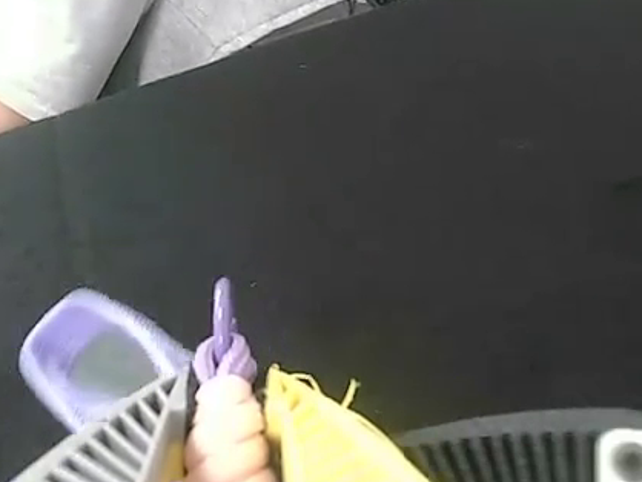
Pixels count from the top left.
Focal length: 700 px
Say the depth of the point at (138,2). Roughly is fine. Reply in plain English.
From the lens, the point at (138,2) is about 62 cm away.
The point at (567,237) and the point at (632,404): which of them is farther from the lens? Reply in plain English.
As for the point at (567,237) and the point at (632,404), the farther away is the point at (567,237).
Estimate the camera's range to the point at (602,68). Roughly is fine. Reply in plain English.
The camera's distance to the point at (602,68) comes out to 51 cm.
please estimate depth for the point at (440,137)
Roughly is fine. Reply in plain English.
From where the picture was taken, the point at (440,137) is about 49 cm away.
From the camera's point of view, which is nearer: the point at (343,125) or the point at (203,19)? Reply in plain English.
Between the point at (343,125) and the point at (203,19), the one that comes first in depth is the point at (343,125).
